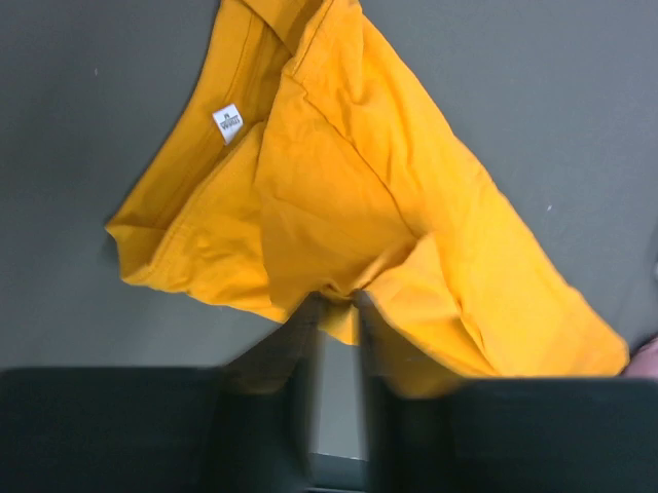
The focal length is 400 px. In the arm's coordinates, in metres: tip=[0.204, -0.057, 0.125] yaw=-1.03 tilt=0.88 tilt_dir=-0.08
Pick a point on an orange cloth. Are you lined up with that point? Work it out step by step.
Orange cloth: at (345, 189)
Spot straight below the gripper: (236, 252)
Offset right in the image ~ 0.065 m
Offset up in the image ~ 0.034 m
Image right, in the arm's axes = (cos(yaw), sin(yaw)) = (cos(-1.03), sin(-1.03)) = (0.515, -0.857)
Image up, in the arm's axes = (-sin(yaw), cos(yaw)) = (0.857, 0.515)
Move = offset right * image right + offset up * image up = 0.065 * (0.515, -0.857) + 0.034 * (0.857, 0.515) = (0.063, -0.038) m
New position = tip + move = (0.204, -0.057) + (0.063, -0.038) = (0.267, -0.095) m
Distance to move = sqrt(0.063**2 + (-0.038)**2) = 0.074 m
Lined up (within 0.02 m)? 0.074 >= 0.02, so no
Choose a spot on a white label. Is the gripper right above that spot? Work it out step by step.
White label: at (227, 118)
Spot straight below the gripper: (236, 252)
Offset right in the image ~ -0.002 m
Offset up in the image ~ 0.074 m
Image right, in the arm's axes = (cos(yaw), sin(yaw)) = (cos(-1.03), sin(-1.03)) = (0.515, -0.857)
Image up, in the arm's axes = (-sin(yaw), cos(yaw)) = (0.857, 0.515)
Move = offset right * image right + offset up * image up = -0.002 * (0.515, -0.857) + 0.074 * (0.857, 0.515) = (0.062, 0.040) m
New position = tip + move = (0.204, -0.057) + (0.062, 0.040) = (0.266, -0.017) m
Distance to move = sqrt(0.062**2 + 0.040**2) = 0.074 m
Lined up (within 0.02 m)? 0.074 >= 0.02, so no
